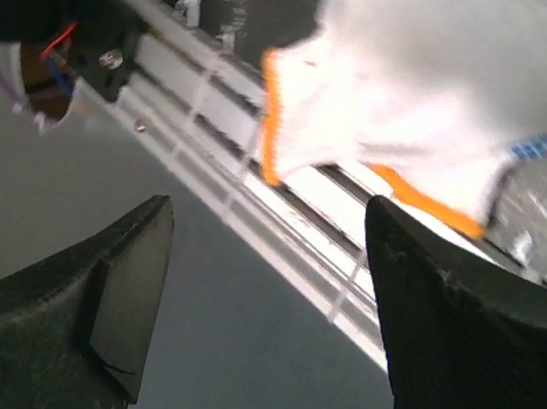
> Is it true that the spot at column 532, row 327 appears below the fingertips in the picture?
yes
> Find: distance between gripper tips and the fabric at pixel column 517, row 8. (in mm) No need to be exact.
131
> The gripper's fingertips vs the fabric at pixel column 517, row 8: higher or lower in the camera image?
lower
